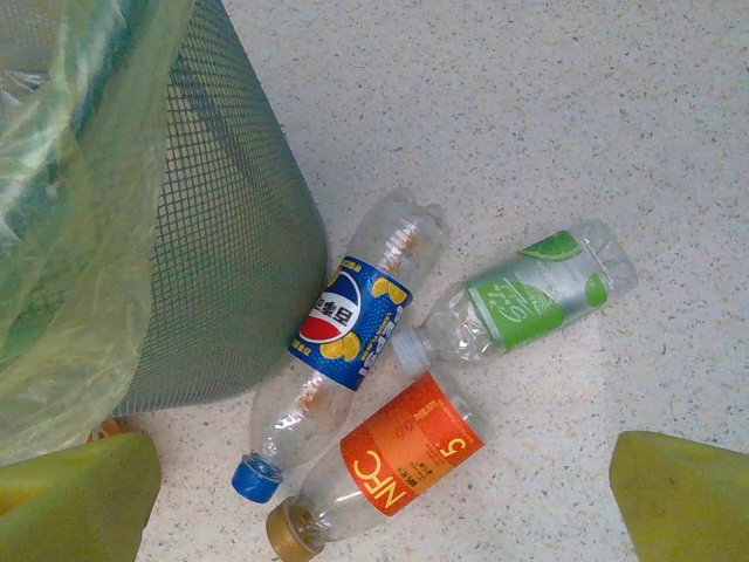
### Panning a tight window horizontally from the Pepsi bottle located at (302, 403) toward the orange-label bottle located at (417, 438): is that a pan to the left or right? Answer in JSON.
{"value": "right"}

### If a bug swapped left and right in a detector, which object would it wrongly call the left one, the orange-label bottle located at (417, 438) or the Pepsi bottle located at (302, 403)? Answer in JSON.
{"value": "the orange-label bottle"}

